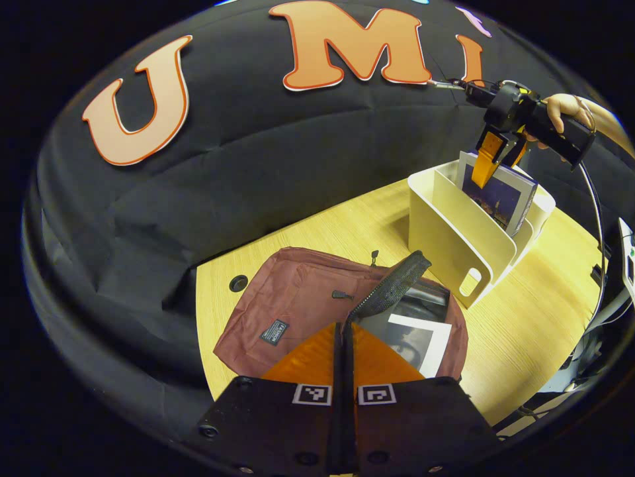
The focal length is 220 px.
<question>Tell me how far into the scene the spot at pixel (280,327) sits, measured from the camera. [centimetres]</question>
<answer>31.4 cm.</answer>
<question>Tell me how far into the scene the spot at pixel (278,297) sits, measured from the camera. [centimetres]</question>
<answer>35.1 cm.</answer>
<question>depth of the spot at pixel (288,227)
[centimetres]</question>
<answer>60.5 cm.</answer>
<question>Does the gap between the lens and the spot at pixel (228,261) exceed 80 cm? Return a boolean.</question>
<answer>False</answer>
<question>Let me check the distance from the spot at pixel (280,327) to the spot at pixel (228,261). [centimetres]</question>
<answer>33.4 cm.</answer>
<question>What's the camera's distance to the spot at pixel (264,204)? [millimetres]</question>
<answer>502 mm.</answer>
